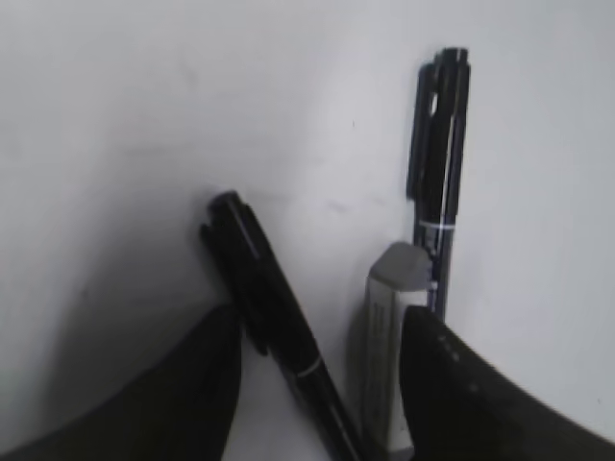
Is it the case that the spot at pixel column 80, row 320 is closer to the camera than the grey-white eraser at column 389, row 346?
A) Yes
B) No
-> A
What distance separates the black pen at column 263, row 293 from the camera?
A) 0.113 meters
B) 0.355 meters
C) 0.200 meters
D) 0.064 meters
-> A
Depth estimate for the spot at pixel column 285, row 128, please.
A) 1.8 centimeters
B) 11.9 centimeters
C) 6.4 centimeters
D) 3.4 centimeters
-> B
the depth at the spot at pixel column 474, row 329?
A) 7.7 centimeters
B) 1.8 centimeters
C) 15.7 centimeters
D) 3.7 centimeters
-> C
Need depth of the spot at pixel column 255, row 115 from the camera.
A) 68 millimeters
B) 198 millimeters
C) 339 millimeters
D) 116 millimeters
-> D
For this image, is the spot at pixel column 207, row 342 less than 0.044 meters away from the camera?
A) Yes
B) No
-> B
